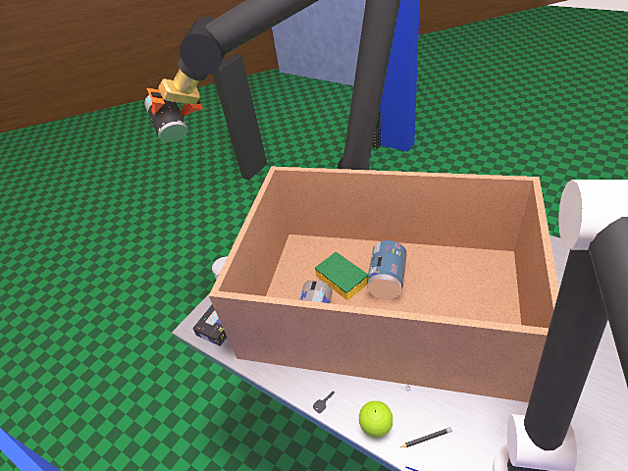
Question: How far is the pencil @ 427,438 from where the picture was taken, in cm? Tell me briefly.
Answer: The depth is 82.4cm.

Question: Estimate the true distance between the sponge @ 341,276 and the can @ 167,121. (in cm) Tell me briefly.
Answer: They're about 55.6cm apart.

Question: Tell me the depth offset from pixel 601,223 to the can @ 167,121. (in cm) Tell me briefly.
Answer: 66.9cm farther.

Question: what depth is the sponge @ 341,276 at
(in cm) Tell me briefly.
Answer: I'd estimate 108.2cm.

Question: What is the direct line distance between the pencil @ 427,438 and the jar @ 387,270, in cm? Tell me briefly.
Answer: Roughly 34.7cm in a straight line.

